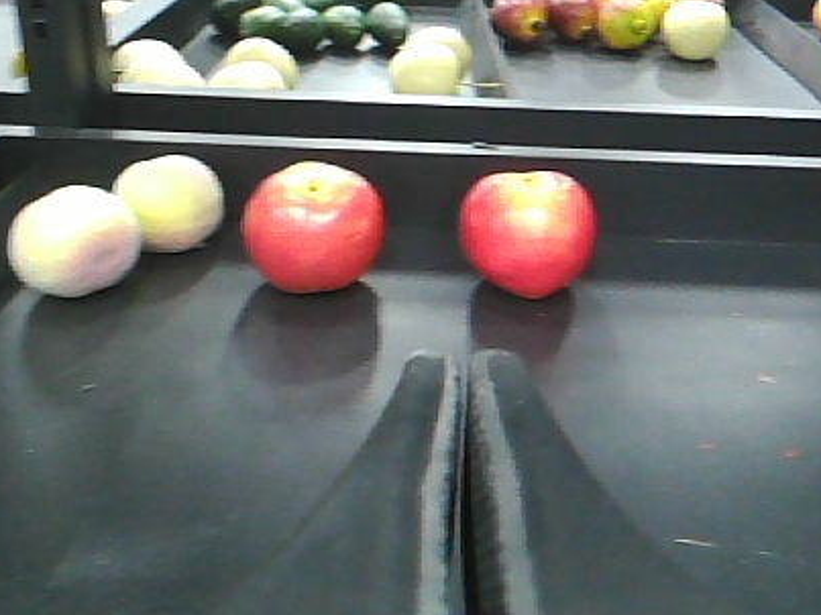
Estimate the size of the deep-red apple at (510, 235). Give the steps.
Physical span: about 9.7 cm
Endpoints: (461, 235), (595, 235)
Span in the image = 595 - 461 = 134 px
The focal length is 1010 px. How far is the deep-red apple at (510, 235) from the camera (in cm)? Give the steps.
Depth = focal length * physical span / span in the image = 1010 * 9.7 / 134 = 73.1 cm
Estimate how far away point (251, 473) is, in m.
0.545
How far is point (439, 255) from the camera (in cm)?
80.2
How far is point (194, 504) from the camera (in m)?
0.521
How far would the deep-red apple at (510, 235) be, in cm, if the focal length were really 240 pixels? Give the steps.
Depth = focal length * physical span / span in the image = 240 * 9.7 / 134 = 17.4 cm
